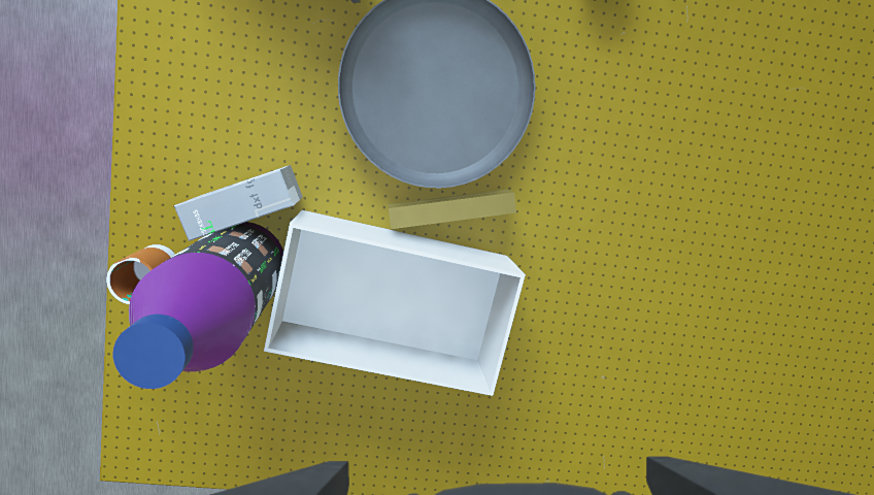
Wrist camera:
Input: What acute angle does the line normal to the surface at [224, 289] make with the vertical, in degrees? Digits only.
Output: 66
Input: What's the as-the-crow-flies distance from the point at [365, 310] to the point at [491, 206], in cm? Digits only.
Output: 12.1
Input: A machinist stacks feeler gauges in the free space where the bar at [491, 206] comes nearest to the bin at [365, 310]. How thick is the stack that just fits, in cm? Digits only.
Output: 0.4
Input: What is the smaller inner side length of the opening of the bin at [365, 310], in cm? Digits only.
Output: 8.1
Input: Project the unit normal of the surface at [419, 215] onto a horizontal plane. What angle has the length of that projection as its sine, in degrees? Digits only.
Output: 0
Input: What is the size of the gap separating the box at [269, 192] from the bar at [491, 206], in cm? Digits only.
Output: 6.1
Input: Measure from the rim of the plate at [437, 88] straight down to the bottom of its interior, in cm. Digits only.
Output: 1.3
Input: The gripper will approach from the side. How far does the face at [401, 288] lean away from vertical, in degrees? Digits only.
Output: 90
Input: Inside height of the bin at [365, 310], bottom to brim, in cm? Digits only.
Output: 5.9
